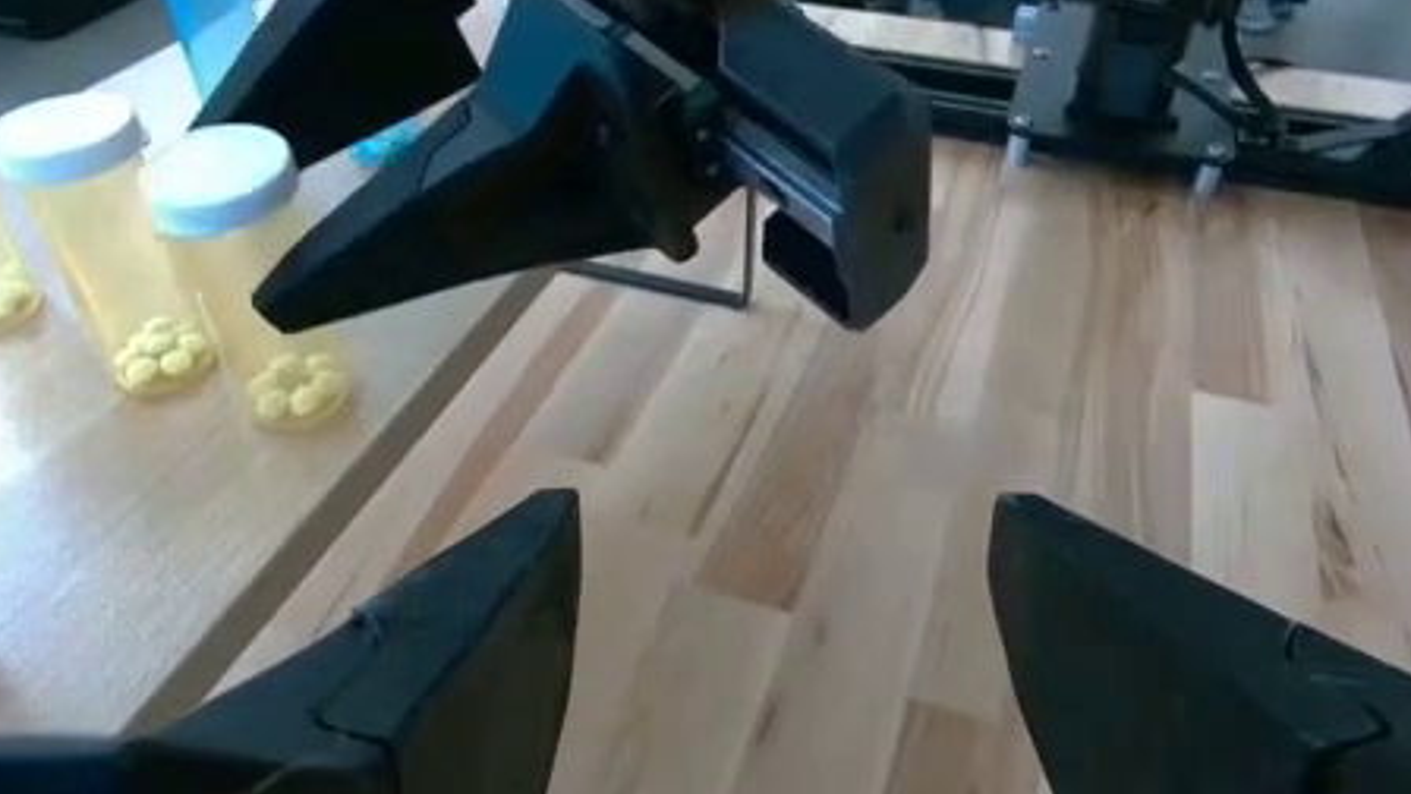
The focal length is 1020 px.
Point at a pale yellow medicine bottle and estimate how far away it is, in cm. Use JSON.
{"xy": [218, 178], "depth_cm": 18.4}
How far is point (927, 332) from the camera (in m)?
0.48
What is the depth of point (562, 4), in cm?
18.1
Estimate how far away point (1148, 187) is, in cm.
58.2
